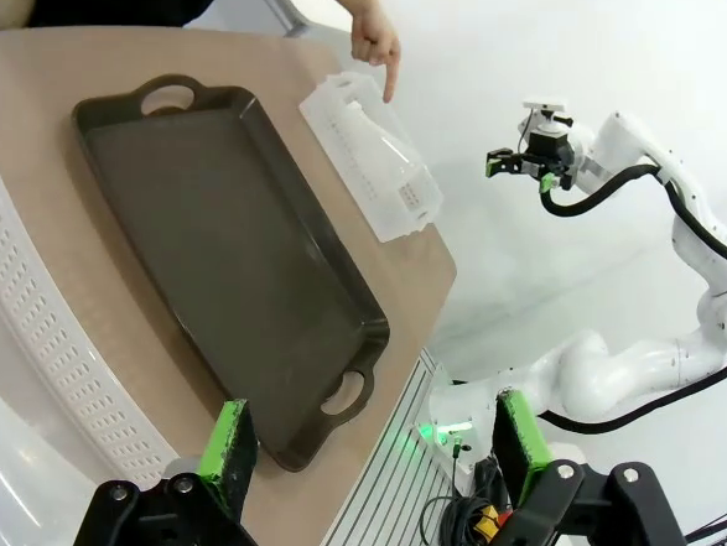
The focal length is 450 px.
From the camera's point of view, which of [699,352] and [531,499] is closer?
[531,499]

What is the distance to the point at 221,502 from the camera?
9.0 cm

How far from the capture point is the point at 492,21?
3.937ft

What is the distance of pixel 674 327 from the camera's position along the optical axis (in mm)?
1356

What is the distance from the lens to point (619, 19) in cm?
104.1

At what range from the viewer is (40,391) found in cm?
24.3

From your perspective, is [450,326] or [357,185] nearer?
[357,185]

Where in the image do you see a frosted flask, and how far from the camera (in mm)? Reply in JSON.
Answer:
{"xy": [362, 139], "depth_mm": 665}

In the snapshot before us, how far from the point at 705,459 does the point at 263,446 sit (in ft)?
5.839

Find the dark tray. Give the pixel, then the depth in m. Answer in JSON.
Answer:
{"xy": [211, 232], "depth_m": 0.437}

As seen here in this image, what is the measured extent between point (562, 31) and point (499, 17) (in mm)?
200

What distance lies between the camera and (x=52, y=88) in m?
0.327

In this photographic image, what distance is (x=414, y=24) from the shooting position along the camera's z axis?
4.215ft

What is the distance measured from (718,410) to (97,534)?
180.9cm

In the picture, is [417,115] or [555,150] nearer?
[555,150]

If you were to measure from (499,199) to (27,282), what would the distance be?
55.46 inches

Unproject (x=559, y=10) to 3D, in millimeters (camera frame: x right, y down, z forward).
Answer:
(592, -793, 1106)

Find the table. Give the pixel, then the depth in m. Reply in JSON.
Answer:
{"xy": [50, 83], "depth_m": 0.325}

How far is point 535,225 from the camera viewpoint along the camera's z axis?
1.427 meters

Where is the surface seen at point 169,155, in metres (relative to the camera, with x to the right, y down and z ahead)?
(-0.201, -0.122, 0.425)
